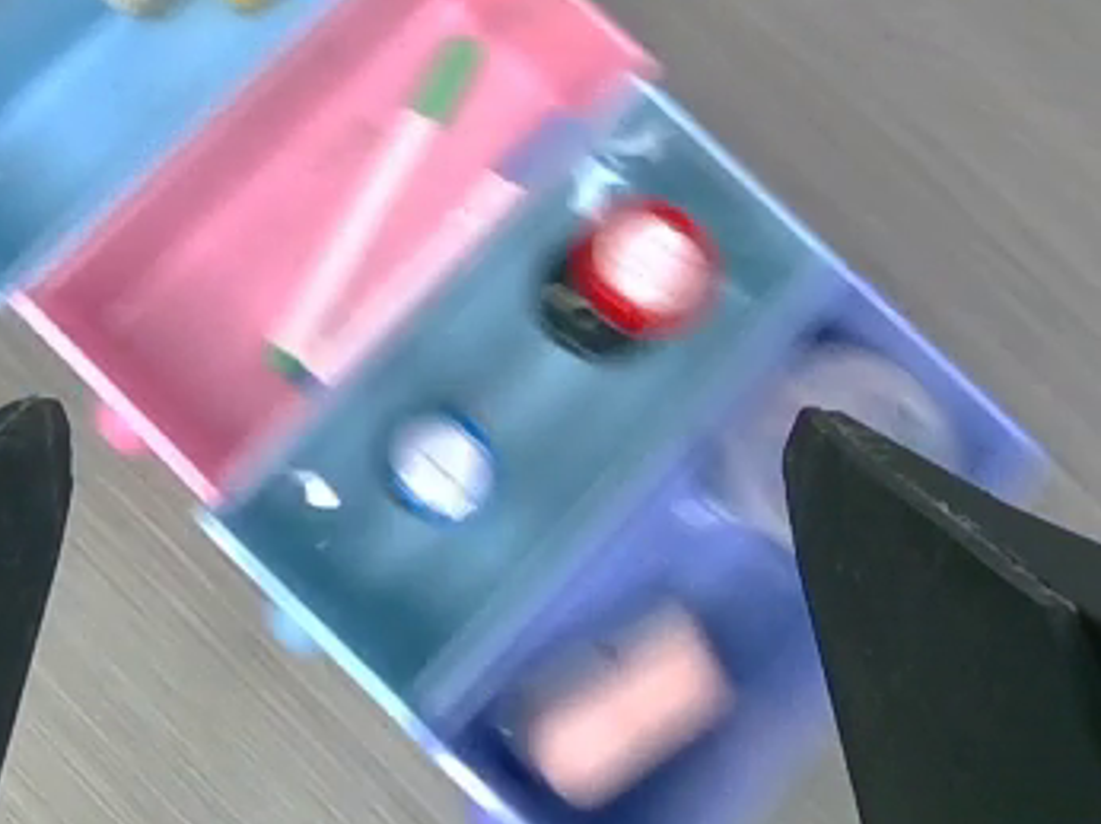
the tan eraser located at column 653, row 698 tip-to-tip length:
5.8 centimeters
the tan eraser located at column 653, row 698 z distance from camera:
34.7 centimeters
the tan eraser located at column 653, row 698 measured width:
3.1 centimeters
